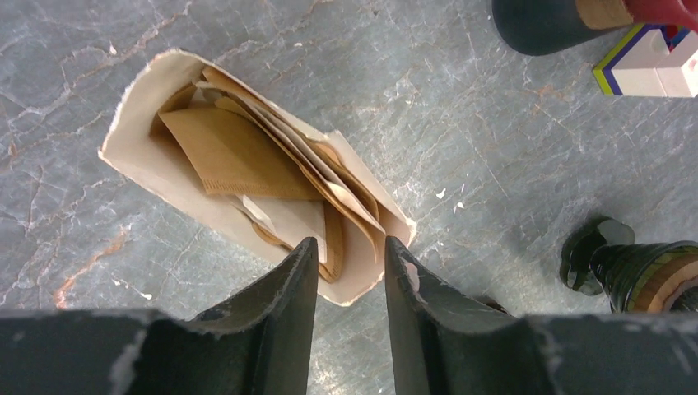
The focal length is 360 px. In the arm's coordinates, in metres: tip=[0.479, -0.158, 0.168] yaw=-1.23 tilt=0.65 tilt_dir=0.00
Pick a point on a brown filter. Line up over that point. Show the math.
Brown filter: at (614, 16)
Where the gripper would land: (318, 193)
Gap right in the image ≈ 0.185 m
Gap up in the image ≈ 0.108 m
Image right, in the arm's axes = (cos(yaw), sin(yaw)) = (cos(-1.23), sin(-1.23)) = (0.334, -0.942)
Image up, in the arm's axes = (-sin(yaw), cos(yaw)) = (0.942, 0.334)
Move = gap right × image right + gap up × image up = 0.185 × (0.334, -0.942) + 0.108 × (0.942, 0.334) = (0.164, -0.138) m
Goal = tip + move = (0.479, -0.158) + (0.164, -0.138) = (0.643, -0.296) m
Length of the move = √(0.164² + (-0.138)²) = 0.214 m
Already lined up (within 0.02 m)? 0.214 ≥ 0.02, so no
